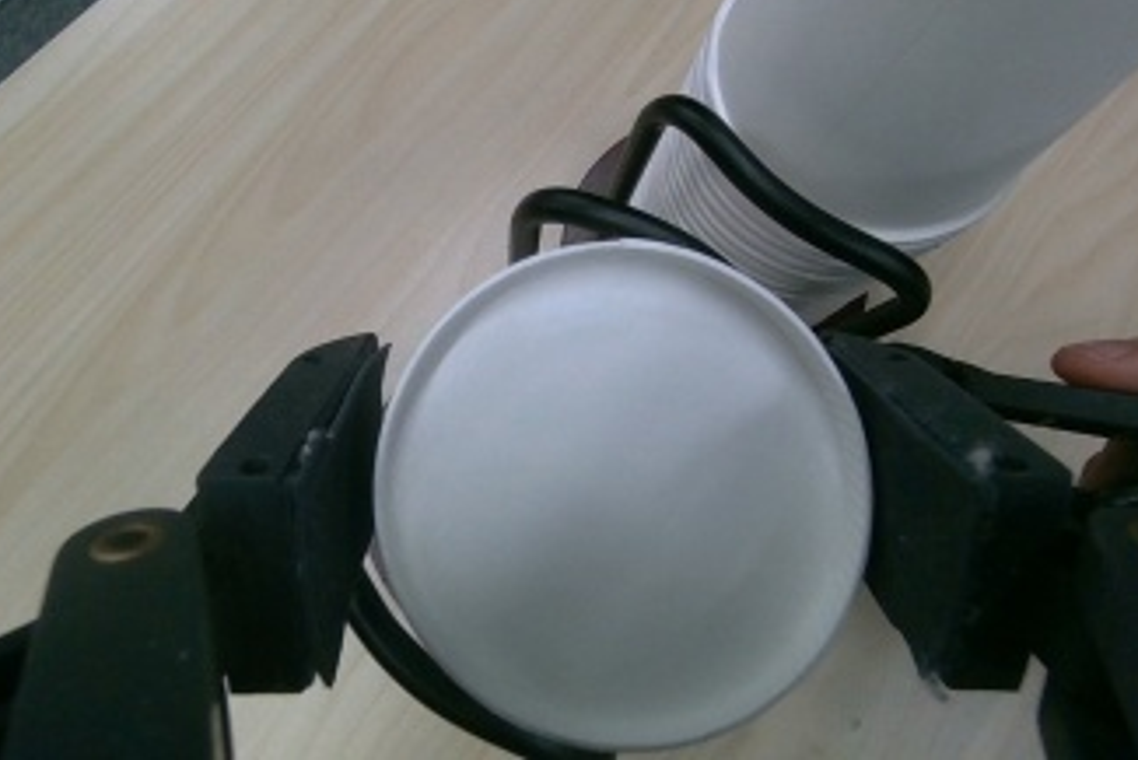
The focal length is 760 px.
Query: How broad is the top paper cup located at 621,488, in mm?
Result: That'd be about 54 millimeters.
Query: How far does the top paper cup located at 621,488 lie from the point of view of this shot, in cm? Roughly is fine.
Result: Approximately 8 centimeters.
